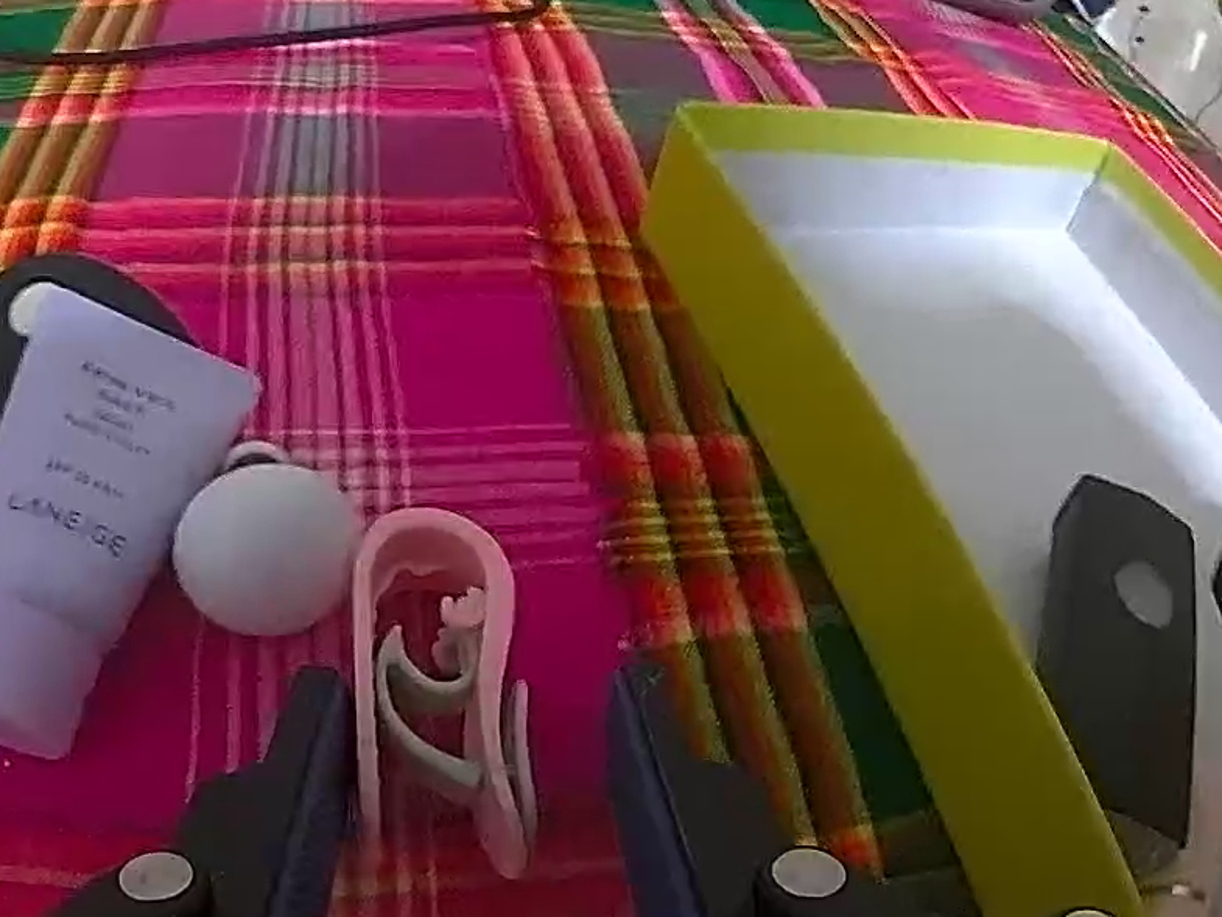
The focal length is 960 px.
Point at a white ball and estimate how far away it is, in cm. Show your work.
Pixel: (262, 545)
Endpoints: (178, 526), (349, 570)
Apparent span = sqrt((349 - 178)^2 + (570 - 526)^2) = 177 px
Actual span: about 2.3 cm
Distance = focal length * actual span / apparent span = 960 * 2.3 / 177 = 12.5 cm
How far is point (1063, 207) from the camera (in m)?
0.234
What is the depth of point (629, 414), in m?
0.174
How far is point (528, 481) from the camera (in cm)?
16.1
